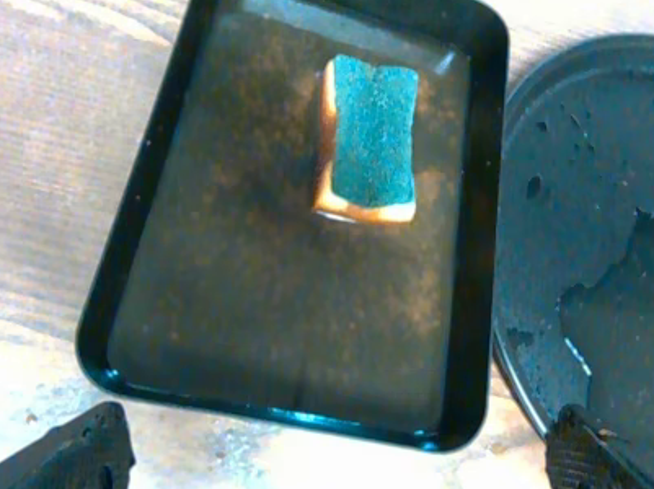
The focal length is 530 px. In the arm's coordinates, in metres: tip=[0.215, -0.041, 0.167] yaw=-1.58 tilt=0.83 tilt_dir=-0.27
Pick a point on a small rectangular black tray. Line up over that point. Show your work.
Small rectangular black tray: at (279, 315)
Where the gripper would land: (236, 430)
Gap right in the image ≈ 0.018 m
Gap up in the image ≈ 0.057 m
Image right, in the arm's axes = (cos(yaw), sin(yaw)) = (cos(-1.58), sin(-1.58)) = (-0.009, -1.000)
Image up, in the arm's axes = (-sin(yaw), cos(yaw)) = (1.000, -0.009)
Move = gap right * image right + gap up * image up = 0.018 * (-0.009, -1.000) + 0.057 * (1.000, -0.009) = (0.057, -0.019) m
New position = tip + move = (0.215, -0.041) + (0.057, -0.019) = (0.272, -0.060) m
Length of the move = sqrt(0.057^2 + (-0.019)^2) = 0.060 m
Lined up already (within 0.02 m)? 0.060 >= 0.02, so no
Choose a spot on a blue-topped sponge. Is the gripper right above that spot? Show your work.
Blue-topped sponge: at (366, 186)
Where the gripper would land: (236, 430)
Gap right in the image ≈ 0.056 m
Gap up in the image ≈ 0.124 m
Image right, in the arm's axes = (cos(yaw), sin(yaw)) = (cos(-1.58), sin(-1.58)) = (-0.009, -1.000)
Image up, in the arm's axes = (-sin(yaw), cos(yaw)) = (1.000, -0.009)
Move = gap right * image right + gap up * image up = 0.056 * (-0.009, -1.000) + 0.124 * (1.000, -0.009) = (0.123, -0.057) m
New position = tip + move = (0.215, -0.041) + (0.123, -0.057) = (0.338, -0.098) m
Length of the move = sqrt(0.123^2 + (-0.057)^2) = 0.136 m
Lined up (within 0.02 m)? 0.136 >= 0.02, so no
